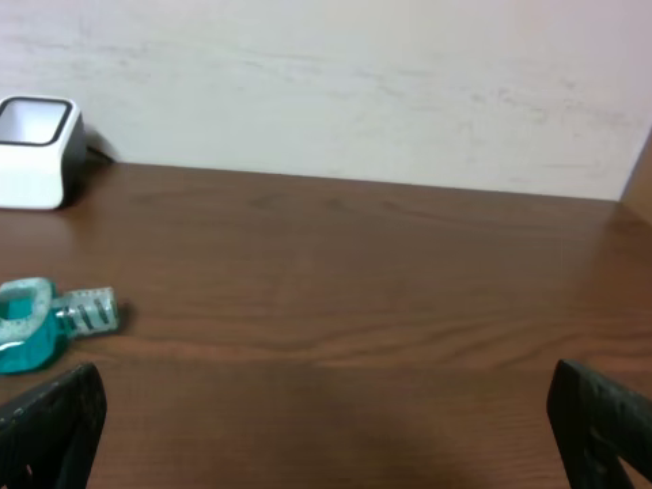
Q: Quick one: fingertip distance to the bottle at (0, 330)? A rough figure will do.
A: 0.26 m
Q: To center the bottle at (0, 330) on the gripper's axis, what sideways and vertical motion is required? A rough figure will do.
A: left by 0.19 m; down by 0.09 m
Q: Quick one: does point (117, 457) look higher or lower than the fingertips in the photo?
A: lower
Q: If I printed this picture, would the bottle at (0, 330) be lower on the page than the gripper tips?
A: no
